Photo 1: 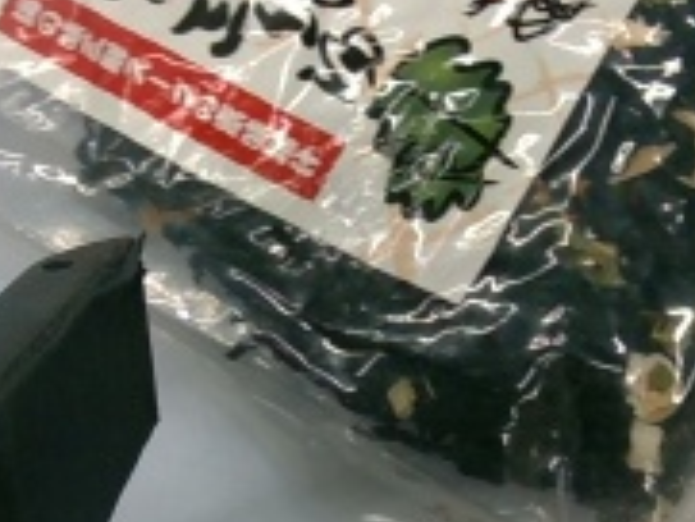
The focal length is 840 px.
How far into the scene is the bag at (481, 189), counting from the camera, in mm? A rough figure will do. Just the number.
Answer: 154
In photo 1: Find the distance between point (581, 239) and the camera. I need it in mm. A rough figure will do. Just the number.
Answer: 150
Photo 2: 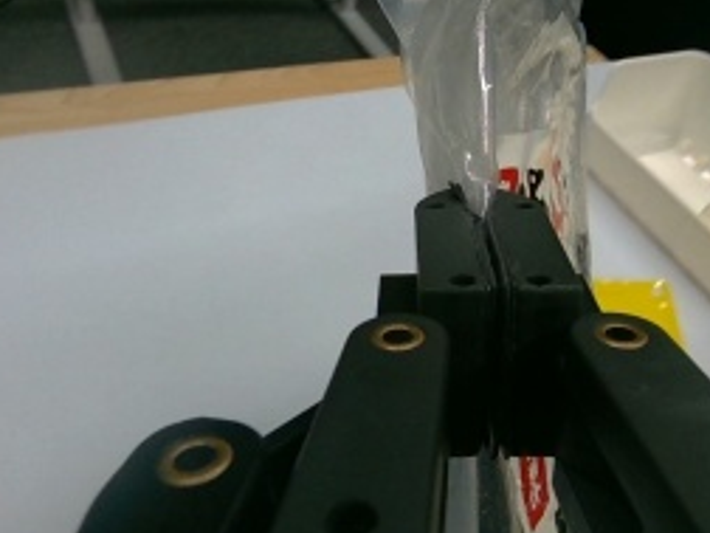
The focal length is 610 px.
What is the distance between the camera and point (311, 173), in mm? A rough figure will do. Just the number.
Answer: 469
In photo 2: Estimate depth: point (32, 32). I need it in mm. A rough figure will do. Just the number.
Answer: 1690
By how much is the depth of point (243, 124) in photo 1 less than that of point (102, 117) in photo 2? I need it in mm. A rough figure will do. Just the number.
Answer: 320
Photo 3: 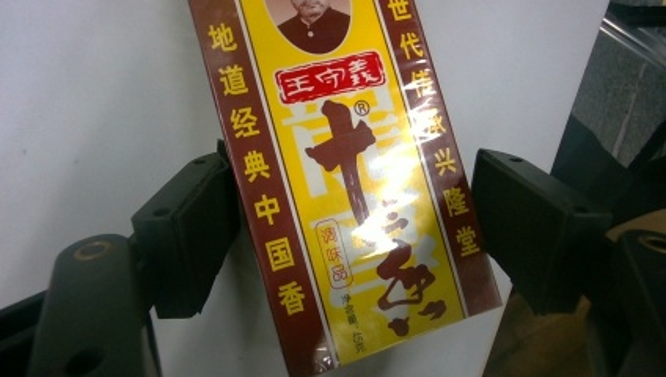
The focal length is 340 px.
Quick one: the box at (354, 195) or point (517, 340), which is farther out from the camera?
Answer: point (517, 340)
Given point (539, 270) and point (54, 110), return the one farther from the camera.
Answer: point (54, 110)
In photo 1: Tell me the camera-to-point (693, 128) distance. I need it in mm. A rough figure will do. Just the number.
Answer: 157
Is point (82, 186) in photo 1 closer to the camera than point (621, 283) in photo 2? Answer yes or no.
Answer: Yes
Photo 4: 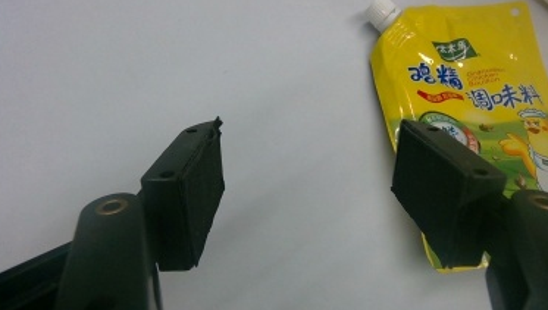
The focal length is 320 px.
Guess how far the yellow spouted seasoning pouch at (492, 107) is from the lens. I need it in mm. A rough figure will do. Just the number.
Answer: 219
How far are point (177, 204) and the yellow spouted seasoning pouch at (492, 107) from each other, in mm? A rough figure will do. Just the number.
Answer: 233
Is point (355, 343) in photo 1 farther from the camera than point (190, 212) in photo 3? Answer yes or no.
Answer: Yes
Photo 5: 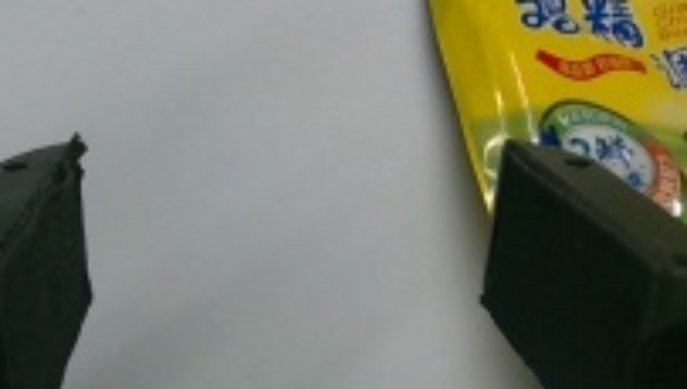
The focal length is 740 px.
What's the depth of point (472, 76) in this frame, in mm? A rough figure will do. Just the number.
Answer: 218
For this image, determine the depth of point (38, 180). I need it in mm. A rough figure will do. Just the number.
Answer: 93
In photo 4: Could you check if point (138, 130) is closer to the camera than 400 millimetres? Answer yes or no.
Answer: Yes
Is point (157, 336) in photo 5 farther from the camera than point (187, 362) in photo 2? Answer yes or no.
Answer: No
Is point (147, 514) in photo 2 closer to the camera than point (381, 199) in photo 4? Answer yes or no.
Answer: Yes
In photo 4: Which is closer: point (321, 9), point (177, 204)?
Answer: point (177, 204)
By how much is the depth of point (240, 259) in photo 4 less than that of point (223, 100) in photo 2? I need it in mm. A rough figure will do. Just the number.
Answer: 357
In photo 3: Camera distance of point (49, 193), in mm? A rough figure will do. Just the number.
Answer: 94
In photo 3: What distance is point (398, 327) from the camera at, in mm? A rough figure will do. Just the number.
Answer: 85
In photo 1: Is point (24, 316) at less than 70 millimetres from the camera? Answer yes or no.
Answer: No
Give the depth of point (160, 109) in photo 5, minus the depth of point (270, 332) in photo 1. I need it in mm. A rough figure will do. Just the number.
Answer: 43
